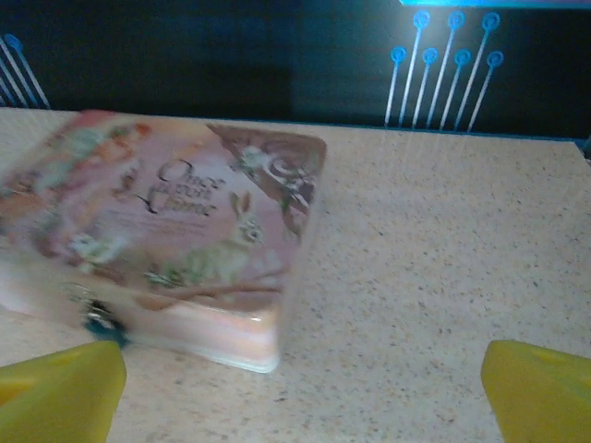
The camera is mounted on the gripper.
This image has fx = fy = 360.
**Fill the blank with right or left so the sentence is incorrect for the camera view: 'The gripper is not to the ___ of the padlock.'
[A] left
[B] right**
B

**Looking at this photo directly, which side of the picture is the tin located at <175, 221> on, left or right?
[A] left
[B] right**
A

**On which side of the padlock, right or left as the camera sees it, should a brace go so it doesn't tip when the gripper pushes it sideways?
[A] right
[B] left**
B

